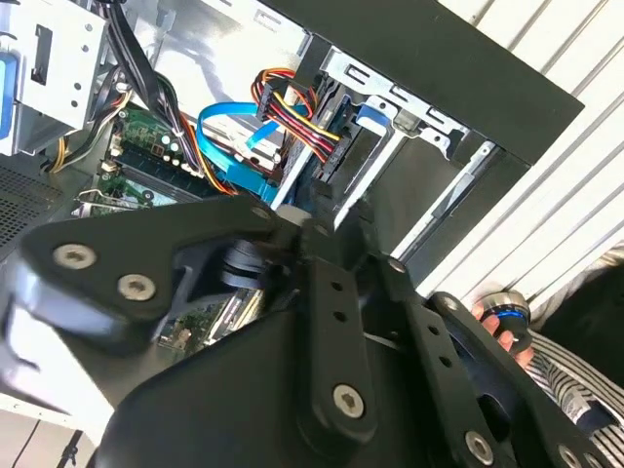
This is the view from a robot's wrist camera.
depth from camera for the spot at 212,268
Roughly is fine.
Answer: Roughly 10 cm.
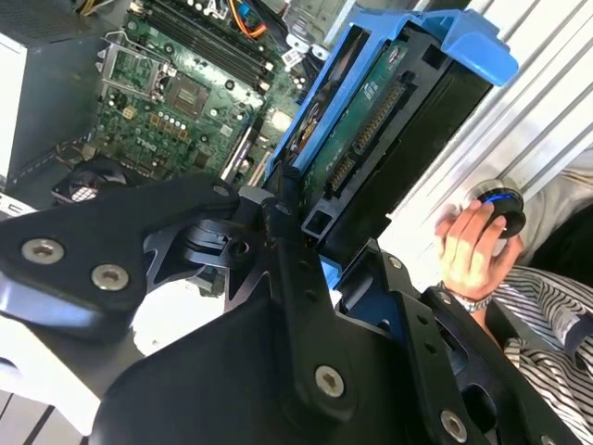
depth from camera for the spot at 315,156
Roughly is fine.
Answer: Roughly 16 cm.
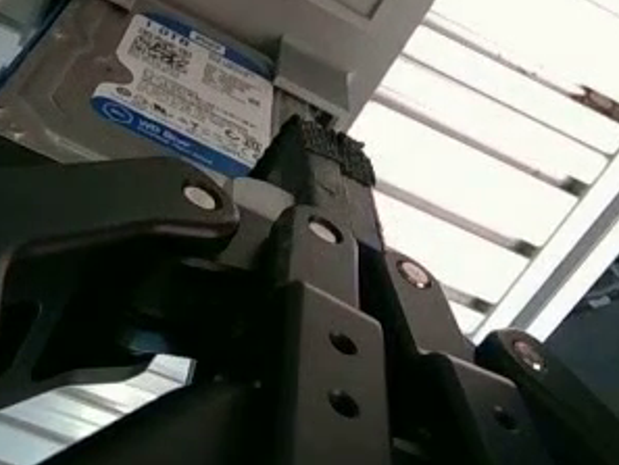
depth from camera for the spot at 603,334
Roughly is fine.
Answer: Roughly 151 cm.
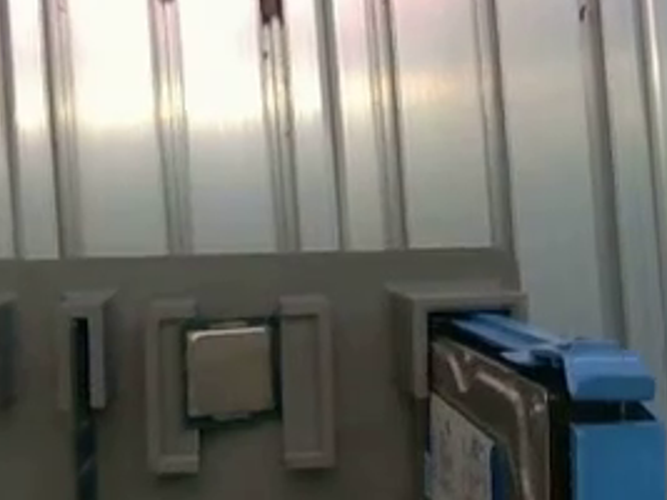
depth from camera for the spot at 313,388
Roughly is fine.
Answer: Roughly 35 cm.
